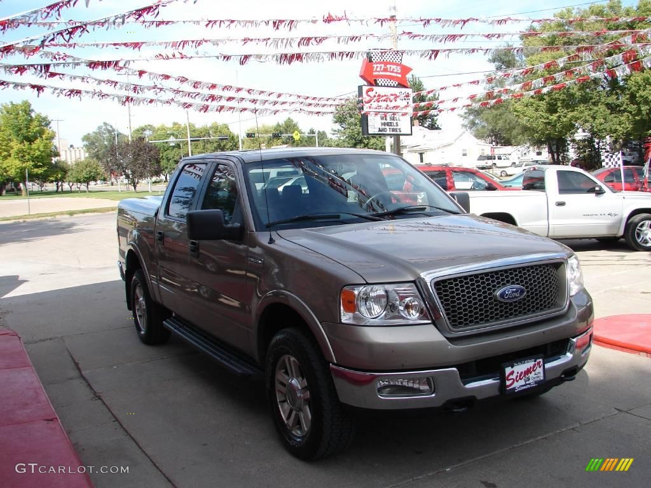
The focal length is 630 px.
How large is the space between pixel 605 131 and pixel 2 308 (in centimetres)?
2879

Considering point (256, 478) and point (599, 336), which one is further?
point (599, 336)

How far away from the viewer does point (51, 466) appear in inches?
135

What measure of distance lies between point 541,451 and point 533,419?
51 centimetres

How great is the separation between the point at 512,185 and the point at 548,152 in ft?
104

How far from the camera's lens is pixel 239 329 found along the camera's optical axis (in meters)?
4.56

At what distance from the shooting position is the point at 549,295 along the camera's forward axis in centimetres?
384

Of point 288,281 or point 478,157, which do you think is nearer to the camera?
point 288,281

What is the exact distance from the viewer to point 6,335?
6328 mm

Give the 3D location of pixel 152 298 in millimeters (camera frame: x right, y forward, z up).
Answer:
(-1790, 6492, -568)

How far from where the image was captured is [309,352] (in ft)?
12.0

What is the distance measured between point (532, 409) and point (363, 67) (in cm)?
1414

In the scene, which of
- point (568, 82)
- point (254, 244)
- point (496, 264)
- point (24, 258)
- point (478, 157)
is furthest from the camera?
point (478, 157)

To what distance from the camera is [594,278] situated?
923 centimetres

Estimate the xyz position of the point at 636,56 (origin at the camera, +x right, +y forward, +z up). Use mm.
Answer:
(4884, 9883, 2944)

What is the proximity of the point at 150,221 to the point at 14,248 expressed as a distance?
44.7 ft

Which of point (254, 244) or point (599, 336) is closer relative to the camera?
point (254, 244)

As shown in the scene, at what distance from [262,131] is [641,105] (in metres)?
50.4

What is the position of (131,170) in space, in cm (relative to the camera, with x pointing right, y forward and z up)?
(-1783, 5788, 676)

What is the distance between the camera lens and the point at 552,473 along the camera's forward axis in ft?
11.9

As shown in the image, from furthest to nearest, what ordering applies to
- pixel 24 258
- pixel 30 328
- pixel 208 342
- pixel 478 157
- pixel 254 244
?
pixel 478 157 → pixel 24 258 → pixel 30 328 → pixel 208 342 → pixel 254 244

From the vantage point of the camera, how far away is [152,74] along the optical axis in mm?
8508

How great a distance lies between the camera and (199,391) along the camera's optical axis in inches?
210
